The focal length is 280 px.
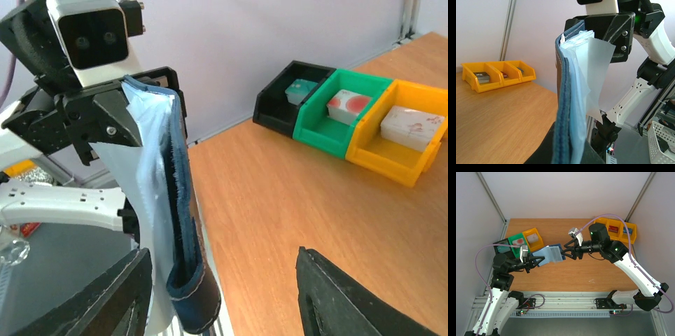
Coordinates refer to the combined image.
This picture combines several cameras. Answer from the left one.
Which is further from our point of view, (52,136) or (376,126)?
(376,126)

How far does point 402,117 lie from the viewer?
0.510 meters

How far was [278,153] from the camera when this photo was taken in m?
0.620

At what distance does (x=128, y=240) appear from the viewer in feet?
2.009

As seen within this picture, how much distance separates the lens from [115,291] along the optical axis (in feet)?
0.216

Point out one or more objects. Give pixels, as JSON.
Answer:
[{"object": "card holder", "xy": [184, 231]}]

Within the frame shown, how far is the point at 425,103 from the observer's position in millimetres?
497

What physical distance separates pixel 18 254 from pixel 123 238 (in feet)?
0.997

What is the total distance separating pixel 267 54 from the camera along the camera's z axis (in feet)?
2.277

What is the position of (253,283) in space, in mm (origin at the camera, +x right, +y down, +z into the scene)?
(53, 198, 464)

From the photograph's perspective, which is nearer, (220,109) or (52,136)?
(52,136)

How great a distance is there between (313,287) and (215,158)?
606 millimetres

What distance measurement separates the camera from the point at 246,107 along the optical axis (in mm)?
779

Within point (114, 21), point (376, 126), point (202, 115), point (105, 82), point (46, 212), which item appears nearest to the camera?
point (114, 21)

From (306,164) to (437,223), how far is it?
24.0 centimetres

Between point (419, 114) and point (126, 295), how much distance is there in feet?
1.941

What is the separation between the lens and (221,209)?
0.582 meters

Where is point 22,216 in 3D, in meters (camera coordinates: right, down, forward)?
(-0.316, 0.080, 0.431)
